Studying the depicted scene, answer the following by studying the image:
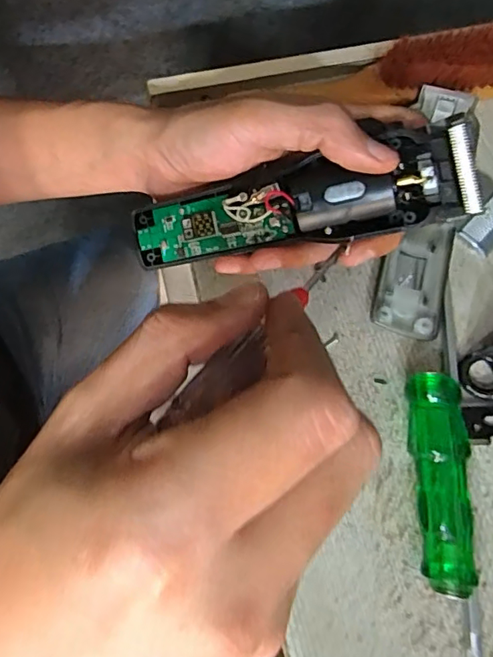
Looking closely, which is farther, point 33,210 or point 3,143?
point 33,210

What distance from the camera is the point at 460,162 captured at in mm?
229

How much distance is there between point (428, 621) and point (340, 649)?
41 millimetres

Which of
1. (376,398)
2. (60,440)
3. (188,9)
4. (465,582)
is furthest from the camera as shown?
(188,9)

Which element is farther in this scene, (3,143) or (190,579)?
(3,143)

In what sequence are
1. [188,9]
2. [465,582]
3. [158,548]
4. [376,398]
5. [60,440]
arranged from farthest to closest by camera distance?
[188,9] → [376,398] → [465,582] → [60,440] → [158,548]

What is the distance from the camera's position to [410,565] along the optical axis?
10.42 inches

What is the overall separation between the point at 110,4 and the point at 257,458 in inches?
20.88

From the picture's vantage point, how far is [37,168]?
11.63 inches

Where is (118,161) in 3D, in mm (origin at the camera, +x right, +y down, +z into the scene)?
(-75, -97, 271)

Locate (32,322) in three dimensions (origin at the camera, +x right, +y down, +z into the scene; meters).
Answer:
(-0.251, -0.009, 0.556)

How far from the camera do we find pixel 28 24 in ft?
1.491

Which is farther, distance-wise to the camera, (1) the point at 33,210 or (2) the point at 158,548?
(1) the point at 33,210

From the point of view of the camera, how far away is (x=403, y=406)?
283 millimetres

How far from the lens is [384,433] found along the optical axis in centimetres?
27.9

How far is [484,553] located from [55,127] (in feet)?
1.034

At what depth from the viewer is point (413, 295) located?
0.973ft

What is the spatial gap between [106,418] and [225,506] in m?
0.050

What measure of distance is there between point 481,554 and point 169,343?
0.204m

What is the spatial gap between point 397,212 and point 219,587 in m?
0.177

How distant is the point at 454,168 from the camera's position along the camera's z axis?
231 millimetres

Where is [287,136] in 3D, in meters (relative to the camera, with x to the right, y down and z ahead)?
(0.017, -0.085, 0.215)

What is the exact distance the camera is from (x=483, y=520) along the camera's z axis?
0.276 m
